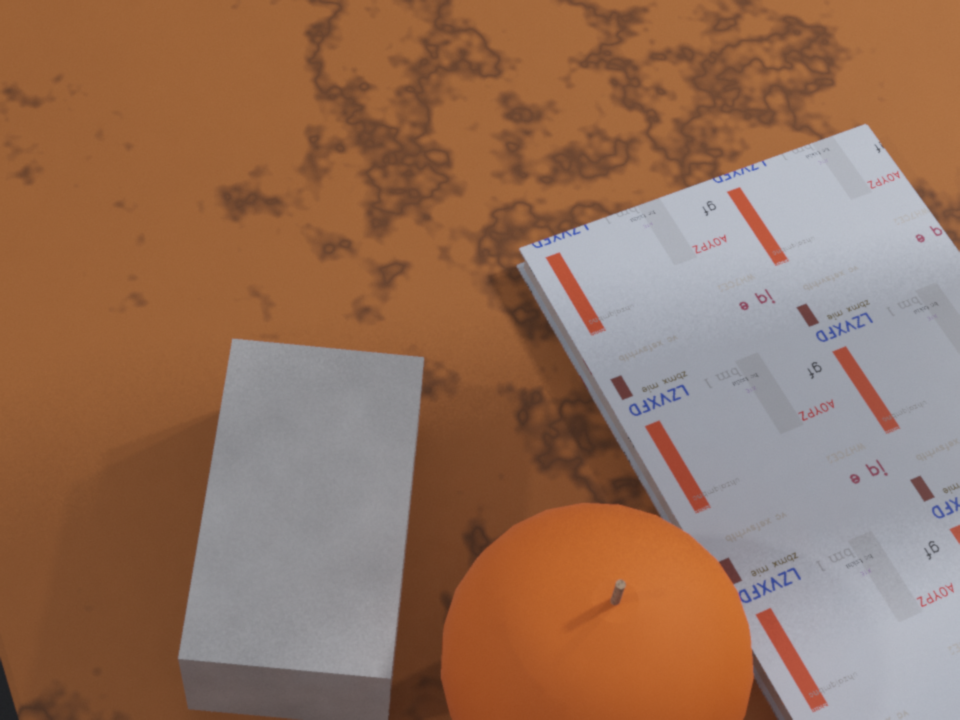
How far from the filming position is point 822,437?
556 mm

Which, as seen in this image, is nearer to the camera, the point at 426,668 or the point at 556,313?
the point at 426,668

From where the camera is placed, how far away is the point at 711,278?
58.5 centimetres

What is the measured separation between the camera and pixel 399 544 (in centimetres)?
49.8

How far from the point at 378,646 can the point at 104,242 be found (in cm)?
18.4

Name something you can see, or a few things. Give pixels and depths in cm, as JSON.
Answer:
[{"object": "block", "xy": [303, 534], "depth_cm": 49.7}]

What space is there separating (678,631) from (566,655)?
0.029 metres

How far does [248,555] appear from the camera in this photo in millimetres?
493

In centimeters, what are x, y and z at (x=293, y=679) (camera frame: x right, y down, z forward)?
(-5.0, 8.6, 48.3)

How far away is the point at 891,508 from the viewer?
54.5 cm

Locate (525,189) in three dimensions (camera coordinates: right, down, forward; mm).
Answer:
(15, -58, 611)

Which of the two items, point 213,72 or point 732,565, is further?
point 213,72

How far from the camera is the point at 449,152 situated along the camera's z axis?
0.617 metres

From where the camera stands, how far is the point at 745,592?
1.730 feet

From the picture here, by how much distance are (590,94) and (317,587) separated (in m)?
0.229

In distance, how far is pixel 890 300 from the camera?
0.585m

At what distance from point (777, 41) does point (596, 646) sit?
0.955 feet

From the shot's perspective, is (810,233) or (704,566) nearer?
(704,566)
